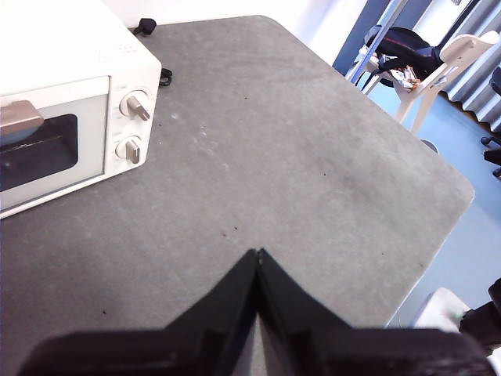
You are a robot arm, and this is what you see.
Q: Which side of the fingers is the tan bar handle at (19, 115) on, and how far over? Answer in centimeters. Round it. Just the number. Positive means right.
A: -21
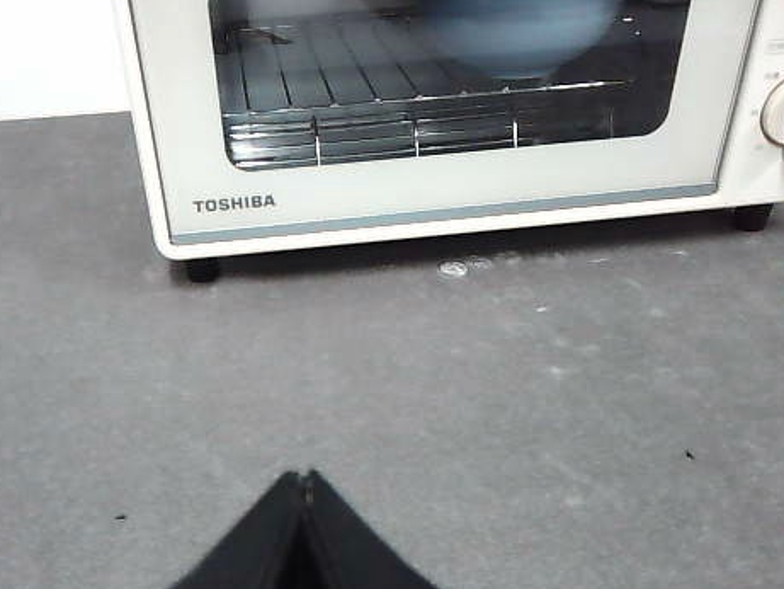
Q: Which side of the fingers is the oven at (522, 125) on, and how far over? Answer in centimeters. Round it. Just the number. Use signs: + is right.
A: 11
